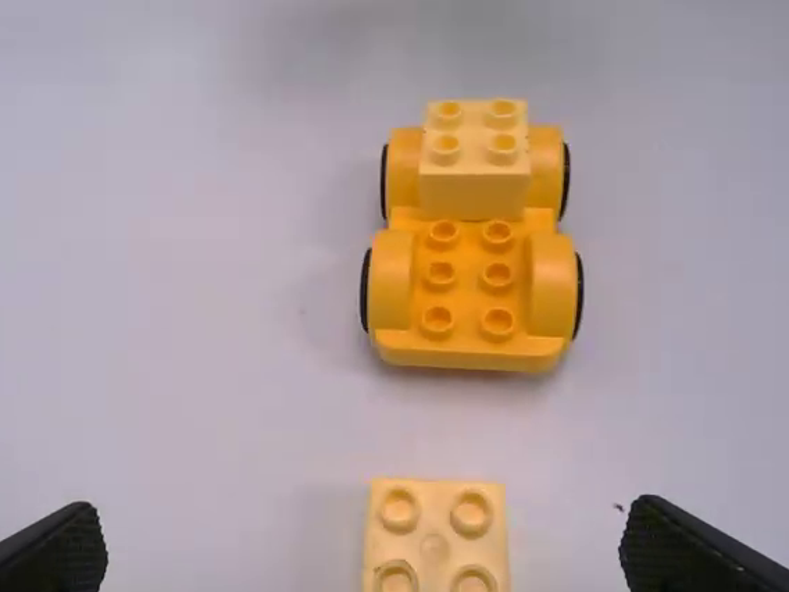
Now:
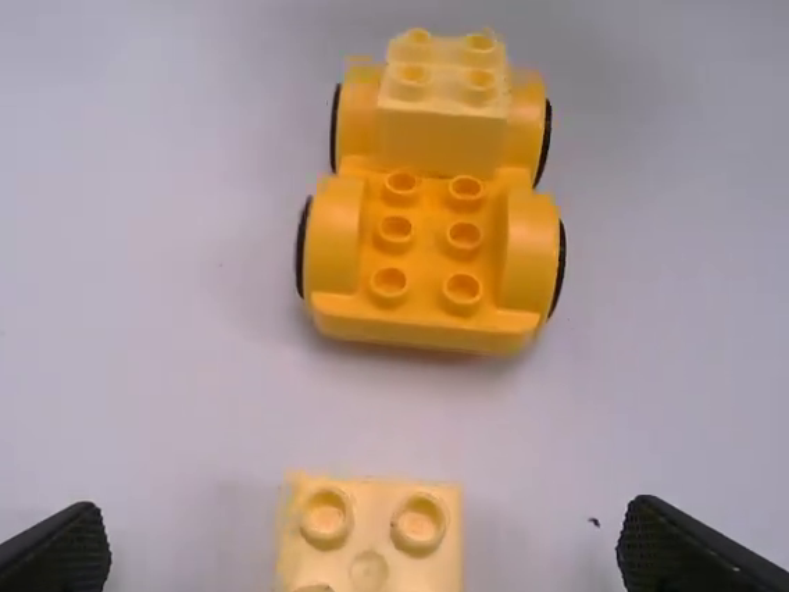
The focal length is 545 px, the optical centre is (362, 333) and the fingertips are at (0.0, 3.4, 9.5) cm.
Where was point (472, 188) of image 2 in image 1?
[503, 231]
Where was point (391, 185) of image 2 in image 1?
[434, 234]
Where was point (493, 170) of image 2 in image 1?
[522, 210]
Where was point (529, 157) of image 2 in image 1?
[552, 199]
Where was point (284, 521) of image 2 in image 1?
[367, 512]
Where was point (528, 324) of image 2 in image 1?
[555, 346]
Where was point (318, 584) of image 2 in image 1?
[397, 559]
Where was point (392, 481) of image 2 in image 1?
[449, 481]
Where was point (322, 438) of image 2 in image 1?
[390, 446]
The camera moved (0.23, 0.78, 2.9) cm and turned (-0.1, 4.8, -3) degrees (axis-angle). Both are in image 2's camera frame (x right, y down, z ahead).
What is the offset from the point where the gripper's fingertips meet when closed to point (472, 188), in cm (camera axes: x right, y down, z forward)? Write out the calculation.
In image 1: (503, 231)
Lens distortion: small
Without the rotation = (503, 231) rotated by (0.1, -4.8, 3) degrees = (460, 238)
Parallax in y = 238 − 188 = 50 px
Pixels from centre = 238 − 333 = -95 px
Depth = (focal length × move down − pixels from centre × move ahead) ÷ parallax = (545 × 0.78 − (-95) × 2.9) ÷ 50 = (425.1 − (-275.5)) ÷ 50 = 700.6 ÷ 50 = 14.0 cm
Right of the camera = (x − centre x) × depth ÷ focal length = (472 − 362) × 14.0 ÷ 545 = 2.8 cm
Down from the camera = (y − centre y) × depth ÷ focal length = (188 − 333) × 14.0 ÷ 545 = -3.7 cm
From the fingertips = (right, down, depth) − fingertips = (2.8, -3.7, 14.0) − (0.0, 3.4, 9.5) = (2.8, -7.1, 4.5) cm
Would closing now pinch that exact spot? no
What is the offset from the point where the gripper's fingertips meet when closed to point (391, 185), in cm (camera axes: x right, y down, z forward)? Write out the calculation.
In image 1: (434, 234)
Lens distortion: small
Without the rotation = (434, 234) rotated by (0.1, -4.8, 3) degrees = (393, 236)
Parallax in y = 236 − 185 = 51 px
Pixels from centre = 236 − 333 = -97 px
Depth = (focal length × move down − pixels from centre × move ahead) ÷ parallax = (545 × 0.78 − (-97) × 2.9) ÷ 51 = (425.1 − (-281.3)) ÷ 51 = 706.4 ÷ 51 = 13.9 cm
Right of the camera = (x − centre x) × depth ÷ focal length = (391 − 362) × 13.9 ÷ 545 = 0.7 cm
Down from the camera = (y − centre y) × depth ÷ focal length = (185 − 333) × 13.9 ÷ 545 = -3.8 cm
From the fingertips = (right, down, depth) − fingertips = (0.7, -3.8, 13.9) − (0.0, 3.4, 9.5) = (0.7, -7.2, 4.4) cm
Would closing now pinch that exact spot? no
